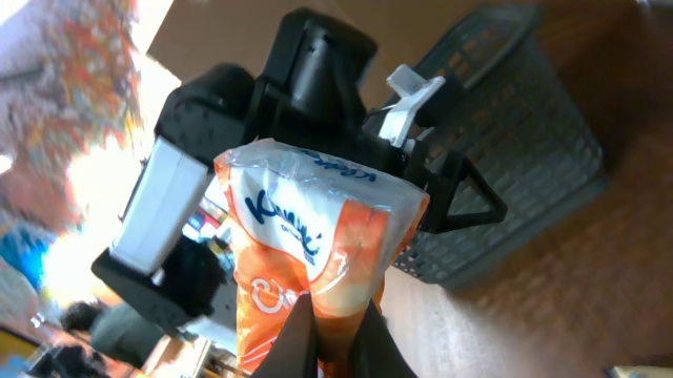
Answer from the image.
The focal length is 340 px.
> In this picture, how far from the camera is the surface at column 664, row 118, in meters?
0.492 meters
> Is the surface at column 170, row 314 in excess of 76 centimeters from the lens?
No
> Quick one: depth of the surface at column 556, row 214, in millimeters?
517 millimeters
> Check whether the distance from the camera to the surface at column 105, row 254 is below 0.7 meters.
Yes
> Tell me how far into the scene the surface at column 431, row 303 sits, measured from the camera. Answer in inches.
24.7 inches
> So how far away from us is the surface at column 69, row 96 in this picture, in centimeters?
275.2 centimeters
